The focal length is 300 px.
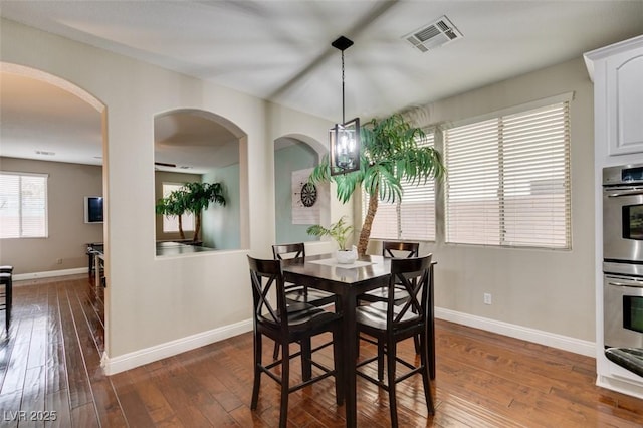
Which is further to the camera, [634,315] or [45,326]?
[45,326]

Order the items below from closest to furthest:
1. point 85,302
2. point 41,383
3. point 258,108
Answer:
point 41,383 → point 258,108 → point 85,302

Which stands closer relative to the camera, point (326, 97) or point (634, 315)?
point (634, 315)

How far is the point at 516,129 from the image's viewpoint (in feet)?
10.3

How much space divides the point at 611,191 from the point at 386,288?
6.02ft

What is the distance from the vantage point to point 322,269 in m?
2.25

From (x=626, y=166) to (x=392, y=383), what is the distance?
2.20 metres

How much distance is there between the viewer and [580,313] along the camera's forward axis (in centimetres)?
276

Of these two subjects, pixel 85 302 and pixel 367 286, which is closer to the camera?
pixel 367 286

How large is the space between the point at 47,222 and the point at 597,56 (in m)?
9.40

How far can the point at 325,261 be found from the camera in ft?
8.78

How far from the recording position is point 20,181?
253 inches

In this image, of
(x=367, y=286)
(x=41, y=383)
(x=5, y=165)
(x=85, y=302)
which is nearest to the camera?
(x=367, y=286)

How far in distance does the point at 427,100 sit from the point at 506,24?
1464mm

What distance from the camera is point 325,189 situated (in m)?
4.60

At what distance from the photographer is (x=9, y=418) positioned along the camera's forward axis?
192 centimetres

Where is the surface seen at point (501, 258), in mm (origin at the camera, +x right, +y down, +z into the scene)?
(1929, 478, 3213)

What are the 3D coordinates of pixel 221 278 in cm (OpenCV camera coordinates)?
(-108, 70, 324)

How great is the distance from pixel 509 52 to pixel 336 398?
10.4 feet

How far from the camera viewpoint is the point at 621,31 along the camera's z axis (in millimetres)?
2336

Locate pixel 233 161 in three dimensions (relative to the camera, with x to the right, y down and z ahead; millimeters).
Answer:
(-2120, -1272, 7242)

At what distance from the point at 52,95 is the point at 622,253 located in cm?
558

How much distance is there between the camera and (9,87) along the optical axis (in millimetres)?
3205
